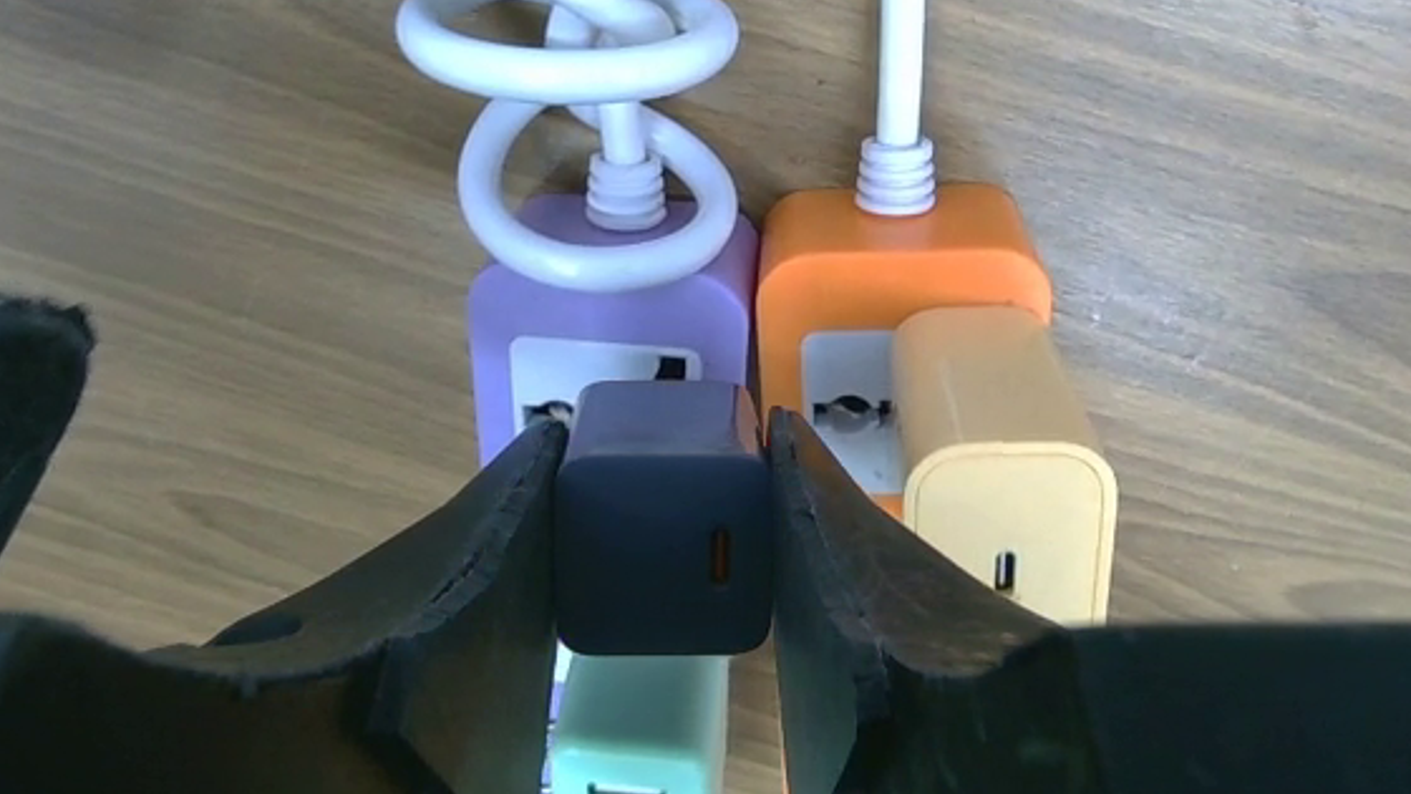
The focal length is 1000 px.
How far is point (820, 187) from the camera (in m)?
0.190
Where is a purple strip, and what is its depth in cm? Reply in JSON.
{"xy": [613, 313], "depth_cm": 16.8}
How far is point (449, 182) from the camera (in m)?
0.197
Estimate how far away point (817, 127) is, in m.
0.185
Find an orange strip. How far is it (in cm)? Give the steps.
Location: (903, 240)
Endpoints: (758, 308), (1025, 224)
Size in pixels = √((1025 − 758)² + (308 − 224)²) = 280 px
True size ≈ 4.8 cm
Depth = focal length × true size / size in pixels = 1000 × 4.8 / 280 = 17.1 cm
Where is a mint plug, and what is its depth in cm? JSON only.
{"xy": [631, 772], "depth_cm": 15.3}
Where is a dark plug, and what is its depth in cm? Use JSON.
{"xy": [656, 460], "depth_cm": 12.6}
